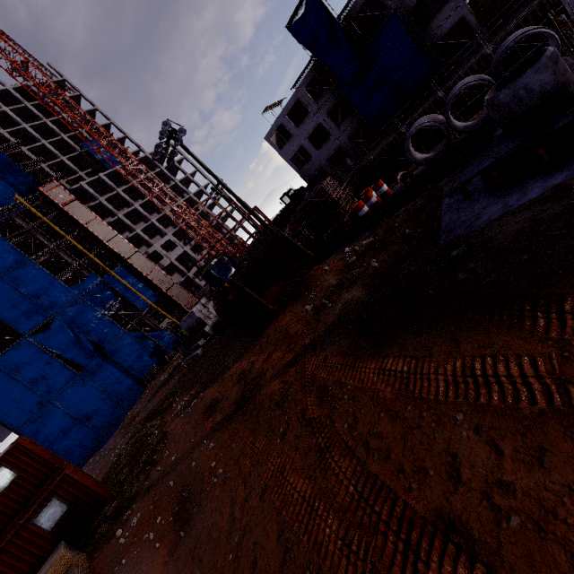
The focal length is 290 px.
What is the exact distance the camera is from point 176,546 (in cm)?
690

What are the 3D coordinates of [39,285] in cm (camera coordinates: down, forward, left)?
(-19, 3988, 3433)

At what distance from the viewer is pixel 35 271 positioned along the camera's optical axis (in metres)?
40.2

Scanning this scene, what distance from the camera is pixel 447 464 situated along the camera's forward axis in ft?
11.3

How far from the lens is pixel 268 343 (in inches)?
470

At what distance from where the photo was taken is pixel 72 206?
48156 millimetres

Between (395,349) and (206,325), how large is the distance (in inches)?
892

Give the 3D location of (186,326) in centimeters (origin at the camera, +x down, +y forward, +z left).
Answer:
(377, 2773, 975)

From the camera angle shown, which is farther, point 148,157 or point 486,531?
point 148,157

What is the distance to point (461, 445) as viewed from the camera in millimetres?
3469

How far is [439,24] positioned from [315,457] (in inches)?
1463

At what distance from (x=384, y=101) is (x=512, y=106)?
2909 cm

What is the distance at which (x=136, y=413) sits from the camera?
99.1ft

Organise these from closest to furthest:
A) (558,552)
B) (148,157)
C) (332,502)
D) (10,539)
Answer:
(558,552)
(332,502)
(10,539)
(148,157)

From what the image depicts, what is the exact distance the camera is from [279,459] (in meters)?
6.00

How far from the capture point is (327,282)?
1179 cm

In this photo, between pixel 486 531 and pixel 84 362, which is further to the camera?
pixel 84 362

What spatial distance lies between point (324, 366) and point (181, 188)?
65.8m

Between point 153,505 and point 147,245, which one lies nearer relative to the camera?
point 153,505

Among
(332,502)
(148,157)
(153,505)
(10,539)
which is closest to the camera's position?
(332,502)

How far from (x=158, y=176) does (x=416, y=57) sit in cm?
5472

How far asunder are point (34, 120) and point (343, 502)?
84.4 m

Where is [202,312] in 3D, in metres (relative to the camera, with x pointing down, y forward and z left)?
(2.31, 25.95, 7.66)
